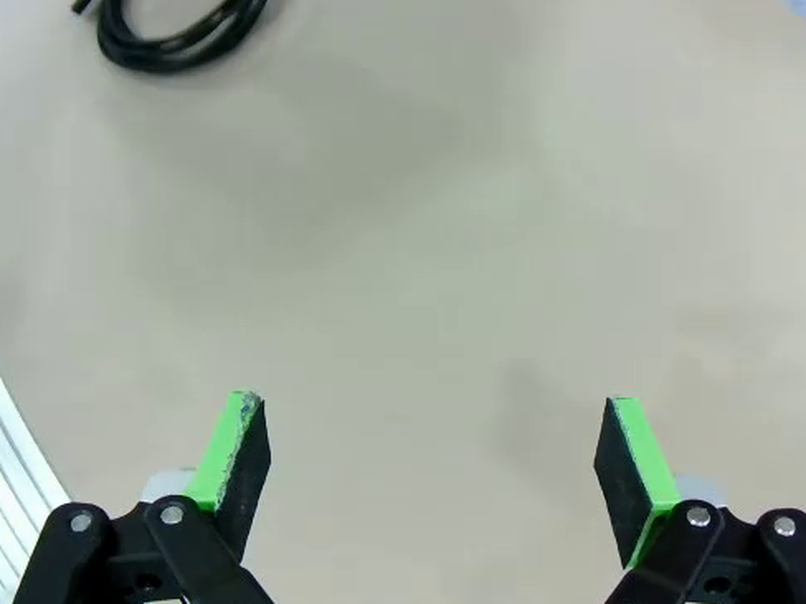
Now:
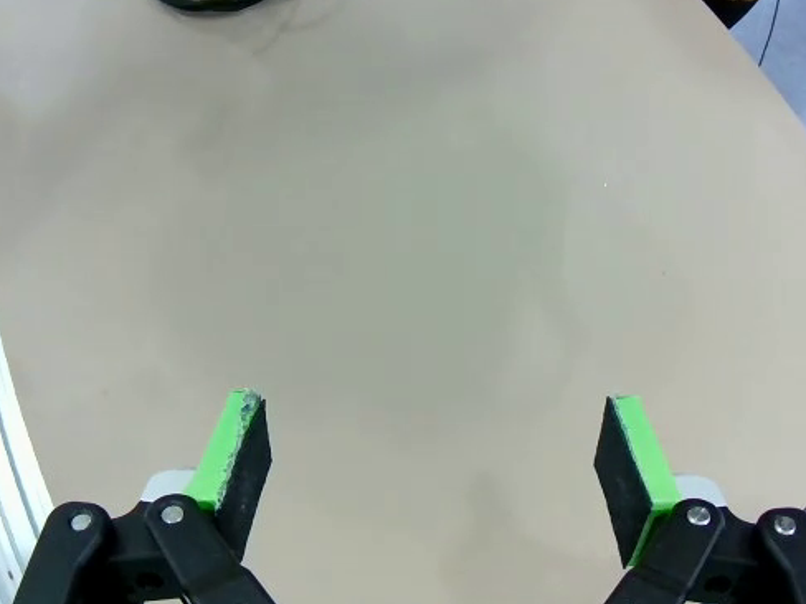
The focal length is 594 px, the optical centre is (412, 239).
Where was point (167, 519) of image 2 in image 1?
on the gripper
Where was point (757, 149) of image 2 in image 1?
[790, 92]
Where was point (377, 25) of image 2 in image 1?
[361, 36]
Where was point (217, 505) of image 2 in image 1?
on the gripper
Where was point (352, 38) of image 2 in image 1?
[338, 60]
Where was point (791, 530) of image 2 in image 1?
on the gripper
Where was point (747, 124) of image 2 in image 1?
[776, 64]
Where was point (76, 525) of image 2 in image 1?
on the gripper
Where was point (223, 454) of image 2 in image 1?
on the gripper
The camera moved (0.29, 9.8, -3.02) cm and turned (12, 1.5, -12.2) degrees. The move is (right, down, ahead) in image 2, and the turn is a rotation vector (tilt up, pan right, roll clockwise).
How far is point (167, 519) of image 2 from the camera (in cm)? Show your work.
Same point in image 1: it moves with the camera, so can't triangulate
Estimated depth ≈ 8.7 cm
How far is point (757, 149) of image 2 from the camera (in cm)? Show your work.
Same point in image 1: (790, 92)
Lens distortion: too large to triangulate
Estimated depth ≈ 39.9 cm
